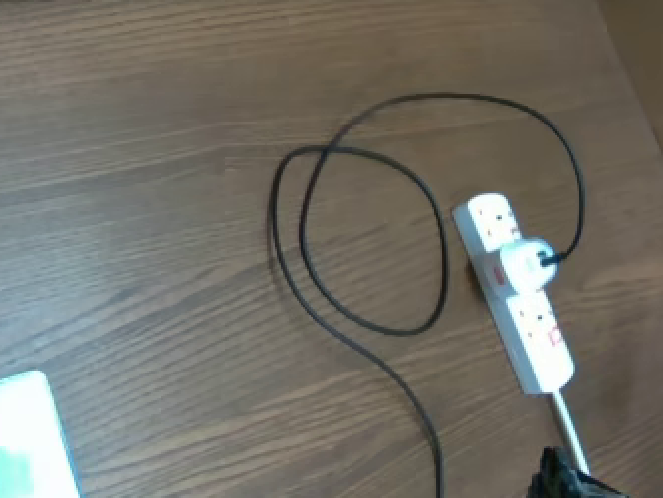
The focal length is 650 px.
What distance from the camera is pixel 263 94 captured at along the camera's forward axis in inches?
24.46

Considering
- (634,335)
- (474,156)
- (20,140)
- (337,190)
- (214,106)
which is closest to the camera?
(20,140)

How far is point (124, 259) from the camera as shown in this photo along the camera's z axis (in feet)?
1.64

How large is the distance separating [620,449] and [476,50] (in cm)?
48.2

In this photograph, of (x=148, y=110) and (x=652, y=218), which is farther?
(x=652, y=218)

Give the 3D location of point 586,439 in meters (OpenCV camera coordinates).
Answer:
(0.267, 0.203, 0.733)

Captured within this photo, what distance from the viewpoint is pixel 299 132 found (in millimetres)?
633

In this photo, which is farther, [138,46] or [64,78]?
[138,46]

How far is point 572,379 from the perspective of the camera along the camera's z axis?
747mm

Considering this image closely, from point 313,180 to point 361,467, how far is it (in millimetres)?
265

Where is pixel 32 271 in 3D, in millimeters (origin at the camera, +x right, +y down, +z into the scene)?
(-223, 17, 456)

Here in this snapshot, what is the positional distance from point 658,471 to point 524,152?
391 mm

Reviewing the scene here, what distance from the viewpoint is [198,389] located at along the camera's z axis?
0.50 metres

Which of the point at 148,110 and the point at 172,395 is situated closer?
the point at 172,395

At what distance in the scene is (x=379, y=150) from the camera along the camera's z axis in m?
0.68

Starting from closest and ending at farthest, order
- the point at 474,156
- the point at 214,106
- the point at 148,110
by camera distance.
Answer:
the point at 148,110
the point at 214,106
the point at 474,156

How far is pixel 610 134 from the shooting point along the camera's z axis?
0.92 m

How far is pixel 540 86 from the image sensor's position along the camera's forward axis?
2.842 ft

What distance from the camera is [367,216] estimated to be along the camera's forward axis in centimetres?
65.0

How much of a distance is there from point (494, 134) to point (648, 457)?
0.40 m

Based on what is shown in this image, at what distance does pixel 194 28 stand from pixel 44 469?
0.41 meters

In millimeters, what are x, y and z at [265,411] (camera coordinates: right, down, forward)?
(-55, 135, 532)

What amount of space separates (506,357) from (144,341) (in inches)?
15.30
